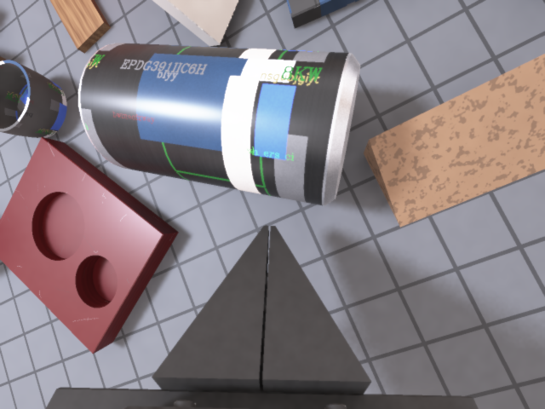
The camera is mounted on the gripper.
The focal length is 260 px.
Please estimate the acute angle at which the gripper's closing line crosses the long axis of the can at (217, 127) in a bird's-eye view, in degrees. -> 11
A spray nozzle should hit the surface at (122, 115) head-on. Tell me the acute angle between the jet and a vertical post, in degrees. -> 21
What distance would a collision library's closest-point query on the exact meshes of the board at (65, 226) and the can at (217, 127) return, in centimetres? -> 2.7
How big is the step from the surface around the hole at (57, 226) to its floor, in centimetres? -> 0.7
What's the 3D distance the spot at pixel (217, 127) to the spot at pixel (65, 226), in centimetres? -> 16.3
